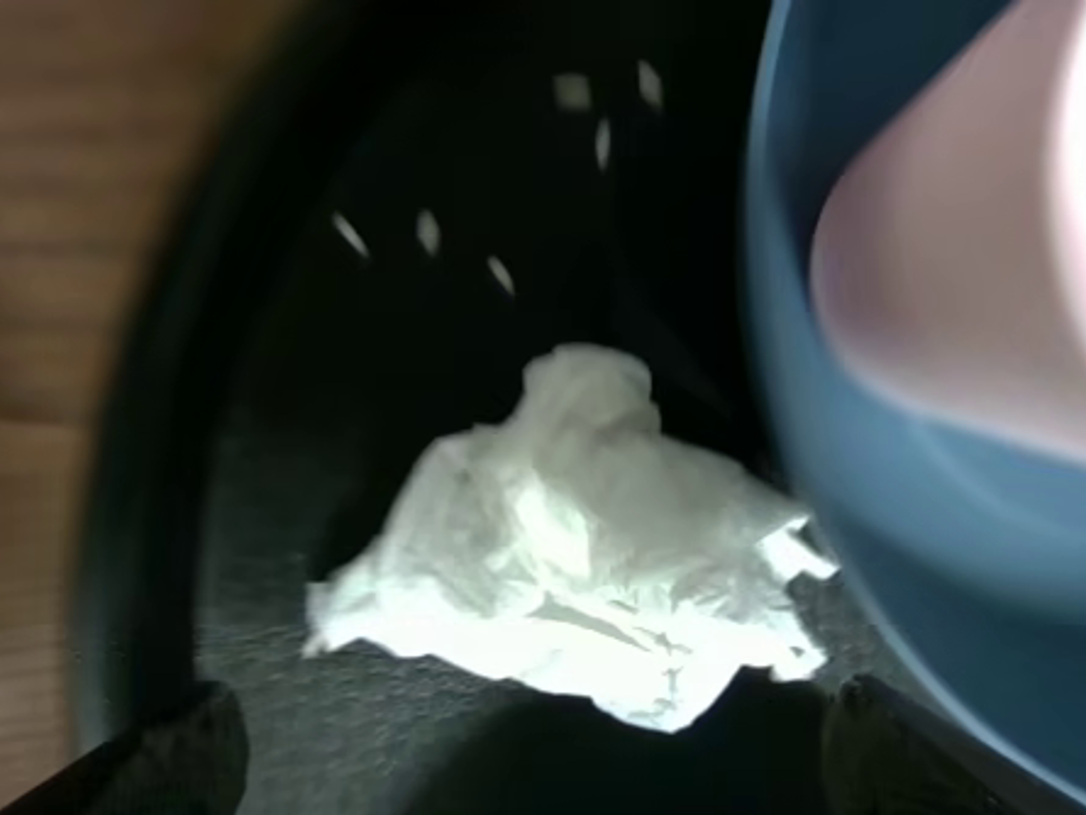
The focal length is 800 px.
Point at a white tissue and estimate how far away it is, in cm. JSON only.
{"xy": [584, 560], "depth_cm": 13.5}
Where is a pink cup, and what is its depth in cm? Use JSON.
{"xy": [1065, 233], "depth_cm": 7.5}
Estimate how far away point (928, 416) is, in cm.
15.7
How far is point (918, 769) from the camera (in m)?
0.075
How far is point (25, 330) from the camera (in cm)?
14.9
